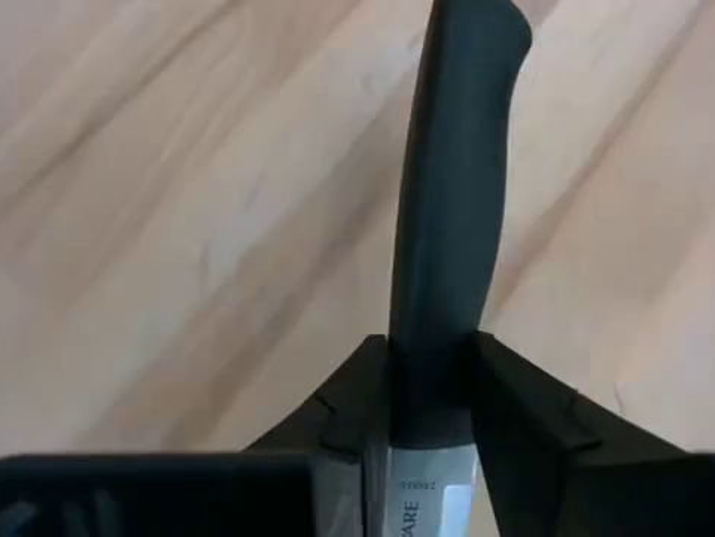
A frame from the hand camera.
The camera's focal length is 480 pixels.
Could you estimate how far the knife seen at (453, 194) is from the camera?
Close to 3.8 inches.

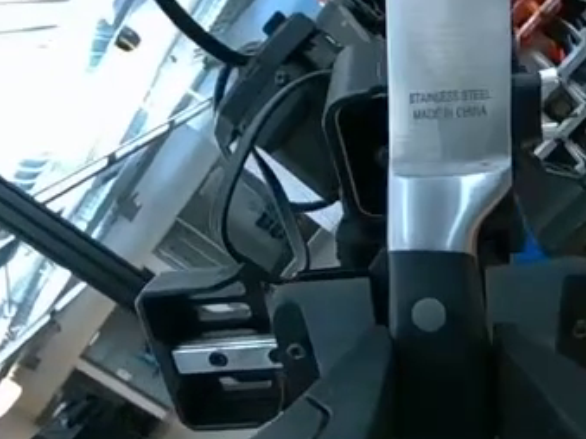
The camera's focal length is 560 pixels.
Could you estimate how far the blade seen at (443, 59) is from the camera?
Close to 3.9 inches.

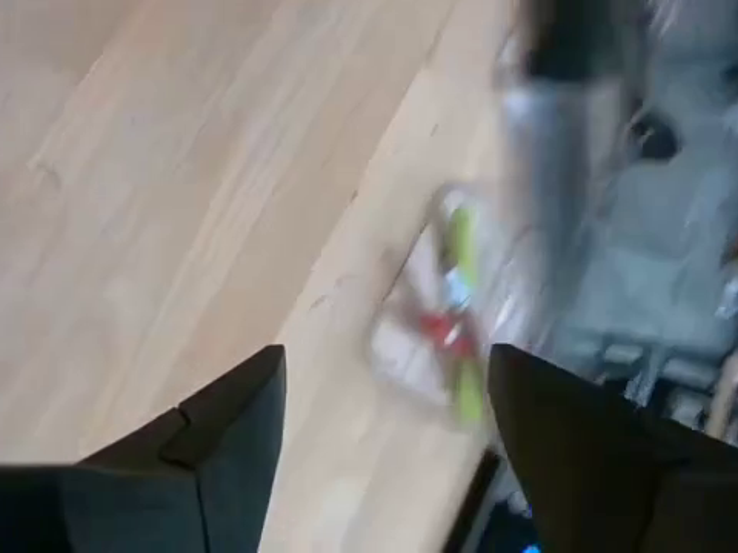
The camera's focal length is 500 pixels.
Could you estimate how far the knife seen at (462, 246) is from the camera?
Close to 13.8 inches.

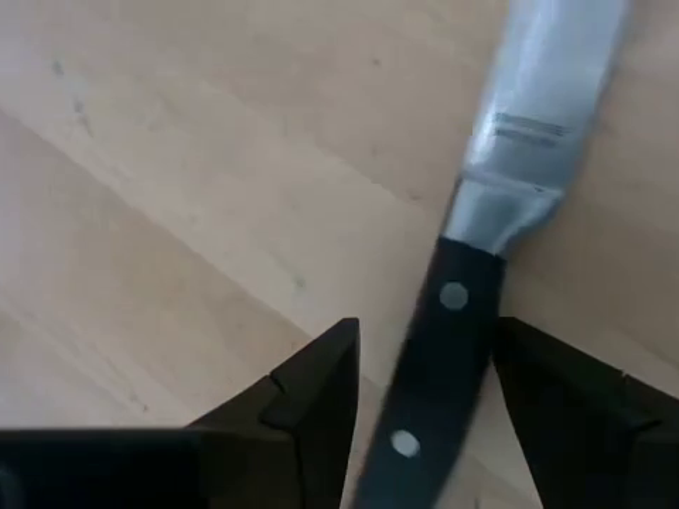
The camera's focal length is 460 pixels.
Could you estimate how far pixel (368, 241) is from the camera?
Close to 4.1 inches.

